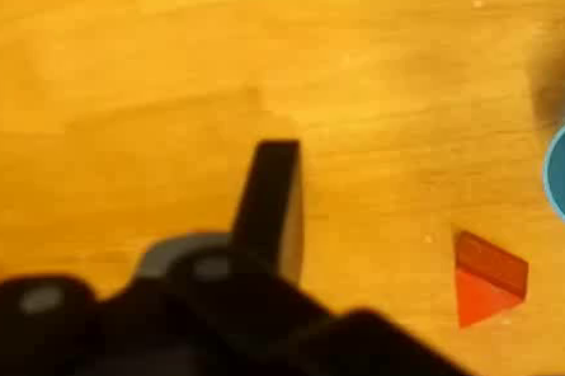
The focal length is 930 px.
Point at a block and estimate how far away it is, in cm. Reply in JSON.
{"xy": [494, 273], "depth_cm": 57.6}
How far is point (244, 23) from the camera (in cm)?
55.5
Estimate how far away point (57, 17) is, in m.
0.579
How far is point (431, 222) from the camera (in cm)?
58.6
